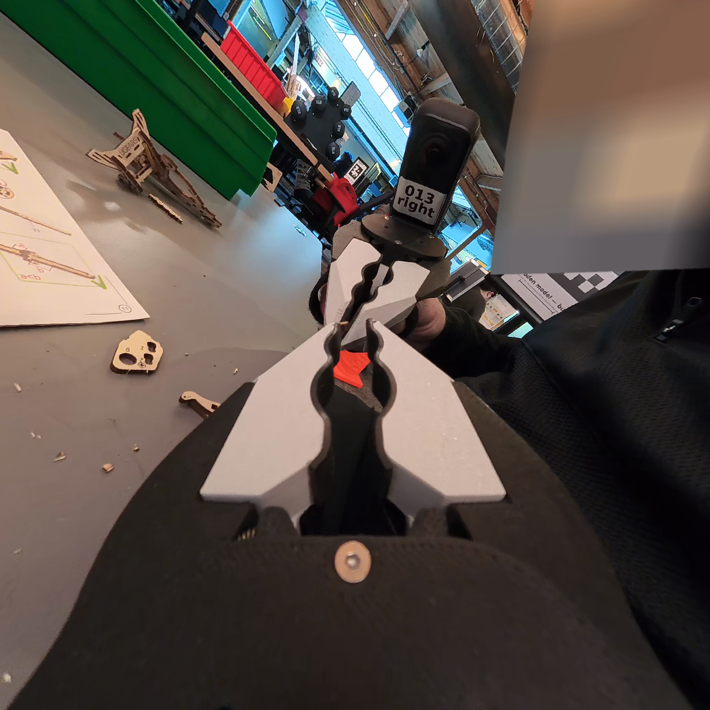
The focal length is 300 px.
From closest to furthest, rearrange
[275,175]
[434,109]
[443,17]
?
1. [434,109]
2. [275,175]
3. [443,17]

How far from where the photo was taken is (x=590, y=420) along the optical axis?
0.190m

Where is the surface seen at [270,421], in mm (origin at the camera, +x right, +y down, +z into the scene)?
(-23, 18, 80)

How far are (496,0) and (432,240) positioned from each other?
4.084m

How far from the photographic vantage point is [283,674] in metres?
0.038

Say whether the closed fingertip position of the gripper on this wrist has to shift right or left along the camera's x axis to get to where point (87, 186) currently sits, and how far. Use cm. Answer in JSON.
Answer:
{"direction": "left", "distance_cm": 20.2}

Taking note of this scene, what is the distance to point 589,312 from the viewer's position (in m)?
0.279

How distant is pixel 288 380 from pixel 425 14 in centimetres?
478.4

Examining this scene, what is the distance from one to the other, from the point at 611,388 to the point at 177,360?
27.3cm

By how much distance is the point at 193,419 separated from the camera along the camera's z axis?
167 mm

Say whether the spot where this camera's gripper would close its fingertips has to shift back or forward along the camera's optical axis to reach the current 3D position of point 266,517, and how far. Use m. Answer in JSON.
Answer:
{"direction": "back", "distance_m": 0.093}

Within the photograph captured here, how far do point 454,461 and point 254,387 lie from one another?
61 millimetres

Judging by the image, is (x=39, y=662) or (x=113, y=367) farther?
(x=113, y=367)

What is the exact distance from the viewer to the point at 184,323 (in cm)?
20.9

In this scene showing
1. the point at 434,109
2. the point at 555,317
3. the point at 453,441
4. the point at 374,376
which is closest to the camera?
the point at 453,441

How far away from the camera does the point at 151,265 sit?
223mm

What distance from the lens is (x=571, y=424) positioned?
196 mm

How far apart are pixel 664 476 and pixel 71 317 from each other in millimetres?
306

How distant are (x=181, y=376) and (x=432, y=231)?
0.225 meters

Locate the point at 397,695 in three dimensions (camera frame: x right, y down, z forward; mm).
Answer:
(5, 42, 37)

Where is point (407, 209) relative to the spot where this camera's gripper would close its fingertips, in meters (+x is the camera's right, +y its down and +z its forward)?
(0.044, -0.107, 0.098)

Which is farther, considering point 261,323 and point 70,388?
point 261,323

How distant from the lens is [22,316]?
0.134 metres

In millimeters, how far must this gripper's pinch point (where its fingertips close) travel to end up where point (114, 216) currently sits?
217

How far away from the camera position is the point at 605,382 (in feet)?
0.635

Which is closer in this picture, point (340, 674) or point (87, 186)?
point (340, 674)

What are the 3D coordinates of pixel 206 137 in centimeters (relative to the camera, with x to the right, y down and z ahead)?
(-18.8, -27.6, 37.9)
